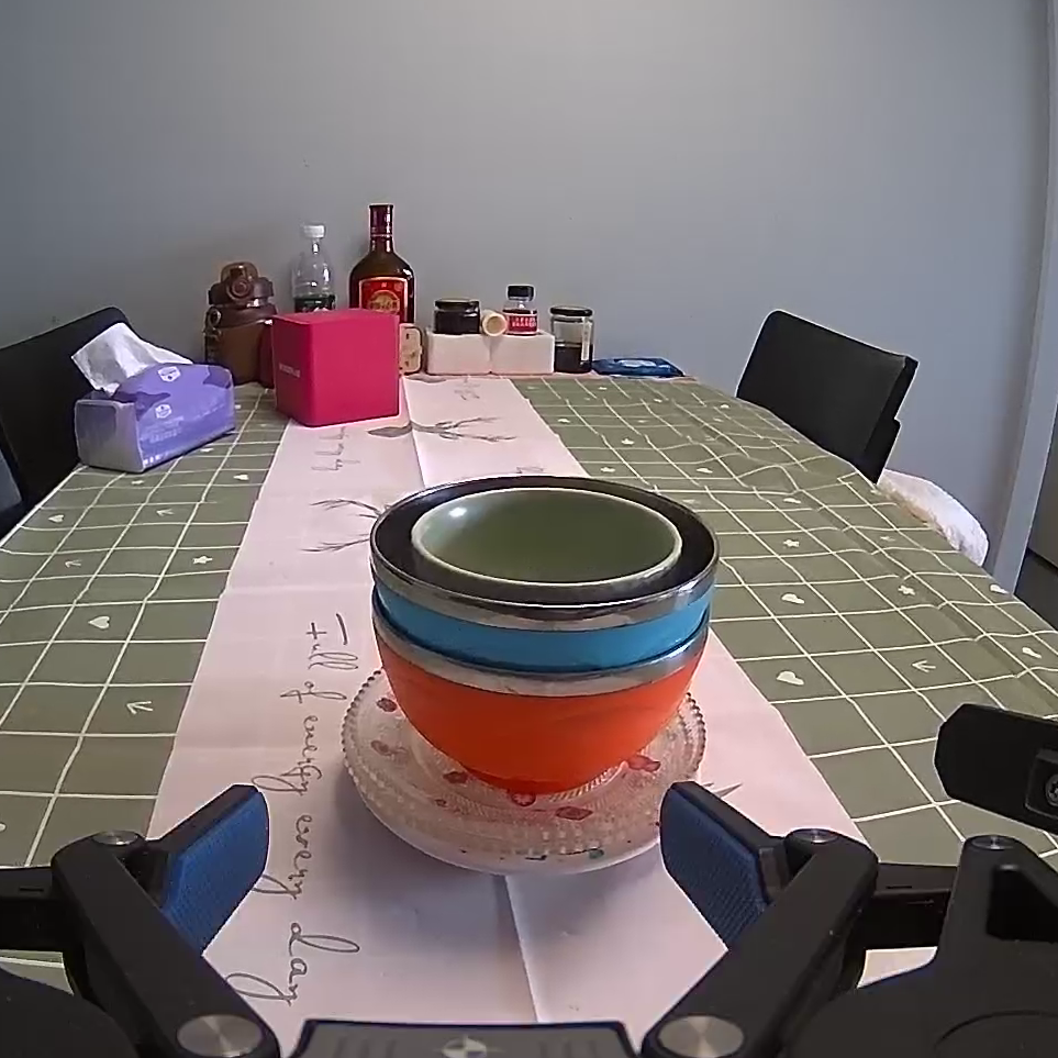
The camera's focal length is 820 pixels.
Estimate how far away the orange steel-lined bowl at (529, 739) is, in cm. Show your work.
Actual size ≈ 9.8 cm
Opposite edges: (396, 699), (673, 712)
Size in the image = √((673 - 396)² + (712 - 699)²) = 277 px
Depth = focal length · actual size / size in the image = 820 · 9.8 / 277 = 29.0 cm
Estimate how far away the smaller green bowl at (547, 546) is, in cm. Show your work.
Actual size ≈ 9.7 cm
Opposite edges: (411, 532), (679, 554)
Size in the image = √((679 - 411)² + (554 - 532)²) = 269 px
Depth = focal length · actual size / size in the image = 820 · 9.7 / 269 = 29.6 cm
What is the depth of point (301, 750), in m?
0.364
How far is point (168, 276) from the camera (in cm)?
114.7
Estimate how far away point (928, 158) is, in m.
1.149
